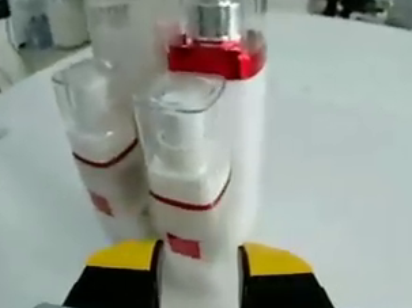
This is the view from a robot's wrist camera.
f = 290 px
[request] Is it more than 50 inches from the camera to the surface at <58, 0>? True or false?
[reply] true
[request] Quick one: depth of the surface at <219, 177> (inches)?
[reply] 4.2 inches
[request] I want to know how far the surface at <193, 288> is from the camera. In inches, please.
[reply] 6.2 inches
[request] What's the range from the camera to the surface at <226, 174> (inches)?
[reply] 4.4 inches
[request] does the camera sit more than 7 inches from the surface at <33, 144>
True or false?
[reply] true
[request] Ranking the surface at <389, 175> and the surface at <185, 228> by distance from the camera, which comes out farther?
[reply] the surface at <389, 175>
